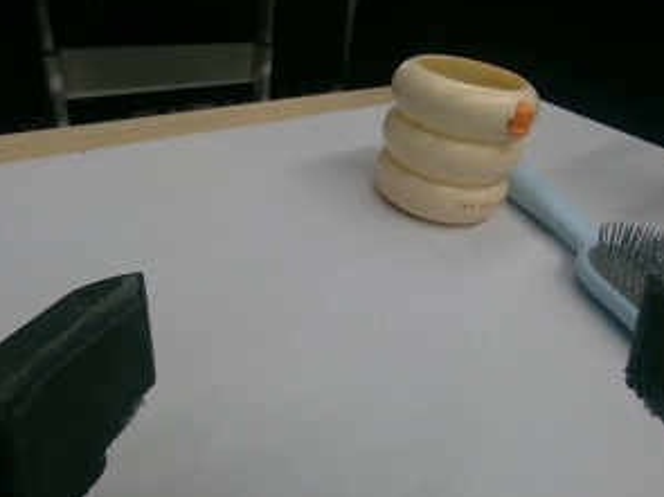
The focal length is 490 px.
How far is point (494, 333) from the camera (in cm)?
27.1
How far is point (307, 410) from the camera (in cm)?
20.8
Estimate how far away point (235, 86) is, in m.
1.83
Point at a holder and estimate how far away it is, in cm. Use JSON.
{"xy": [455, 142], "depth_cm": 31.8}
